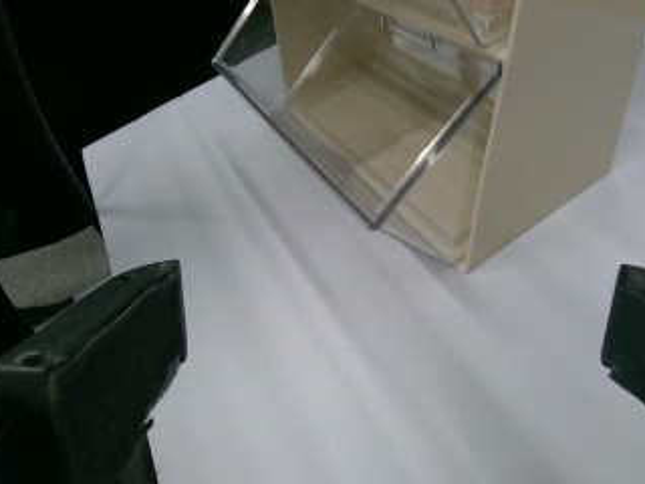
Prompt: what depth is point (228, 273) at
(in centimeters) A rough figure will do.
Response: 34 centimeters

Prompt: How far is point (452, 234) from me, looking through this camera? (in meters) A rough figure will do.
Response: 0.28 meters

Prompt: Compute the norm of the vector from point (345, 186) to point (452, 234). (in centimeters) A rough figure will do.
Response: 9 centimeters

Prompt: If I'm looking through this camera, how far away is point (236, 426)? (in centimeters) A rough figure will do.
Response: 26 centimeters

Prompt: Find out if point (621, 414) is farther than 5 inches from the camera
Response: yes

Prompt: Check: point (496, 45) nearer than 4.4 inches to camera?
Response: no

